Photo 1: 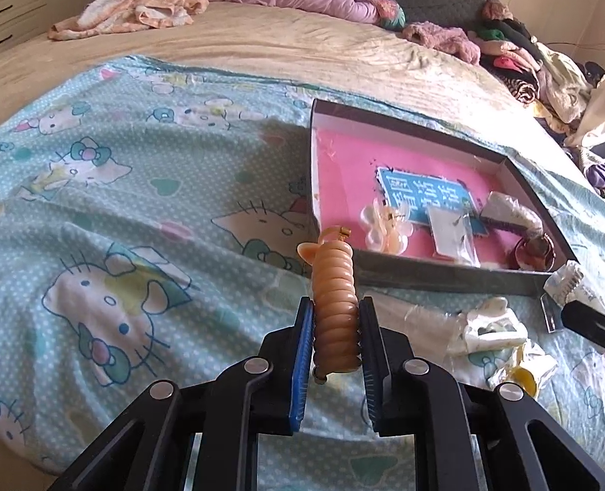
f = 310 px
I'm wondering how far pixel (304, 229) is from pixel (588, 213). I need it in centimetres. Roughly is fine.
approximately 62 centimetres
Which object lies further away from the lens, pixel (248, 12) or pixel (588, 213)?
pixel (248, 12)
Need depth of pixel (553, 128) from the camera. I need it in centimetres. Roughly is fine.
approximately 127 centimetres
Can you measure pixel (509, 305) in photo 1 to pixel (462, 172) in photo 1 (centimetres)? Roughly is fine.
approximately 21 centimetres
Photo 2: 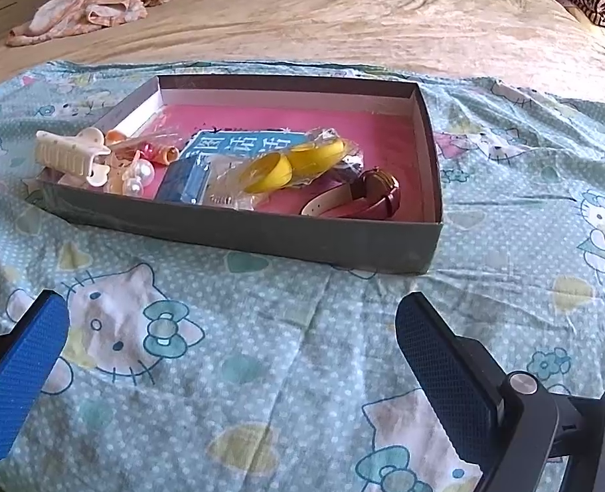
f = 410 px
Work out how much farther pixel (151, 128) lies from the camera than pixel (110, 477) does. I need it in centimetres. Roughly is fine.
approximately 24 centimetres
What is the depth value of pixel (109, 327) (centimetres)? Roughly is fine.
approximately 23 centimetres
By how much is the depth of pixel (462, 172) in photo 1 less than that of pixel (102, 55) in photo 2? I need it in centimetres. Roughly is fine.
27 centimetres
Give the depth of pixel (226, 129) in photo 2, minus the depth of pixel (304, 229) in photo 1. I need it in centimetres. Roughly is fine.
15 centimetres
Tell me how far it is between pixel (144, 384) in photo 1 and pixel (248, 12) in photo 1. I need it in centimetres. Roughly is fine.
approximately 120 centimetres
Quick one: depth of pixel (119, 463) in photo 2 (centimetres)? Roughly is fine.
approximately 17 centimetres
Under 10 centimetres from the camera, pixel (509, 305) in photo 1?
no
